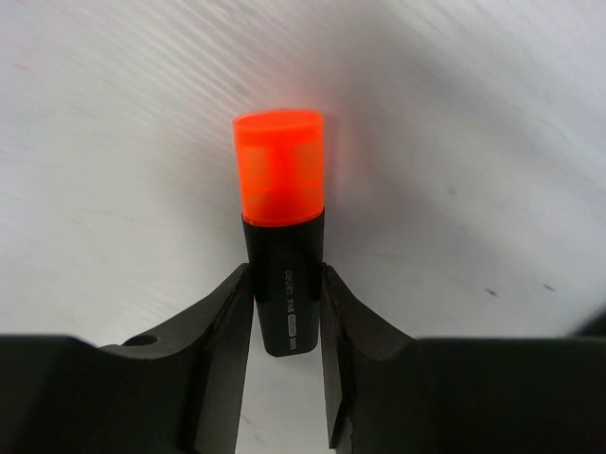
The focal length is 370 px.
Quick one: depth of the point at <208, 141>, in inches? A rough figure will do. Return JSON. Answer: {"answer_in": 5}
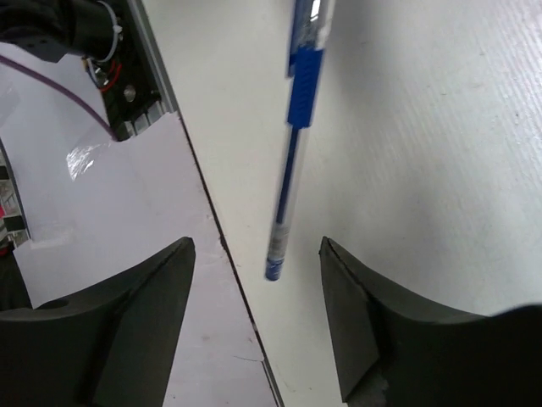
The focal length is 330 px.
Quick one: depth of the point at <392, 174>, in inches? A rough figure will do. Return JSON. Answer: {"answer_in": 10}
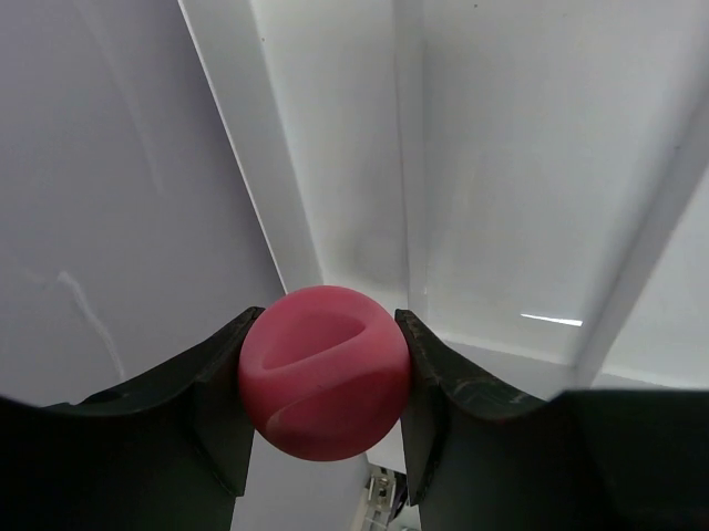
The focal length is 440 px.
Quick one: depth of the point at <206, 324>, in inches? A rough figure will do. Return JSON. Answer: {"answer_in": 9}
